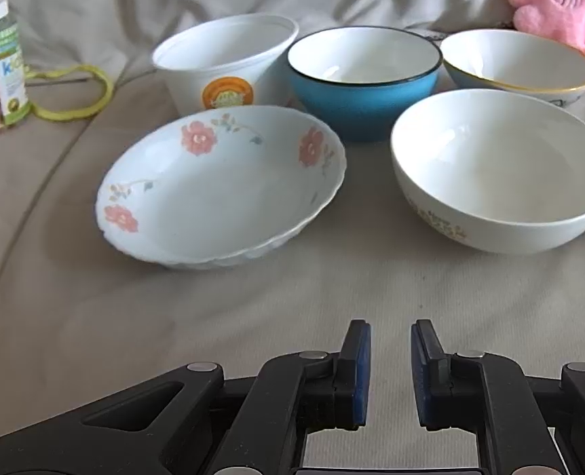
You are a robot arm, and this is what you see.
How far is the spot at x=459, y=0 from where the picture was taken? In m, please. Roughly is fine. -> ~0.63m.
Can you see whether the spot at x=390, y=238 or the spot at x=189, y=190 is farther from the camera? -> The spot at x=189, y=190.
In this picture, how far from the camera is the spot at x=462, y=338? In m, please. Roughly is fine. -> ~0.29m.
